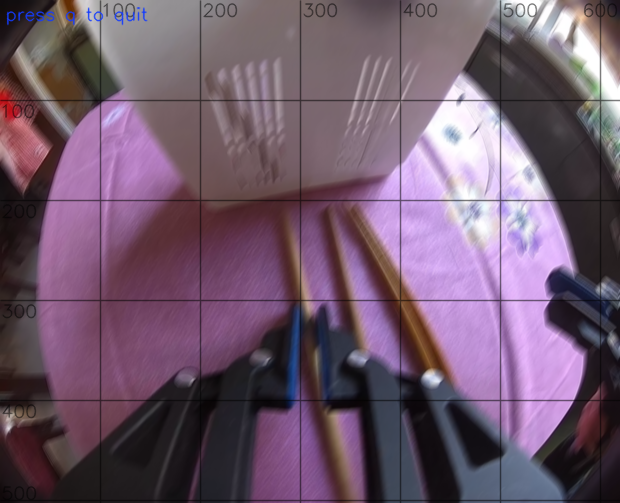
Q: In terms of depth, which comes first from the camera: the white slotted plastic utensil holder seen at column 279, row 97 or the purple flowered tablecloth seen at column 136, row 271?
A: white slotted plastic utensil holder
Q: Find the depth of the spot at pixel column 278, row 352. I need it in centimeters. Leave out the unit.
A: 8.5
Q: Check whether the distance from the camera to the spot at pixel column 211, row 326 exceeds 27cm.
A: no
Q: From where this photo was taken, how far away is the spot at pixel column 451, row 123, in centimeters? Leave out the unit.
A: 18.5
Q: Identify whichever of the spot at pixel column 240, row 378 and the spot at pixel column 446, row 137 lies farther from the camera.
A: spot at pixel column 446, row 137
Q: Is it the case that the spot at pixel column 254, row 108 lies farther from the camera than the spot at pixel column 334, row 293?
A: no
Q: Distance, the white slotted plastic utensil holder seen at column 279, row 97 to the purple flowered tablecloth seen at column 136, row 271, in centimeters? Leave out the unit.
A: 13.9
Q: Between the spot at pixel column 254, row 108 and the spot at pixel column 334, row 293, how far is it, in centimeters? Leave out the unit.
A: 10.2
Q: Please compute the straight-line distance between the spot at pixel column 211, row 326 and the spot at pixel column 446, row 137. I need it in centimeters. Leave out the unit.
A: 24.6
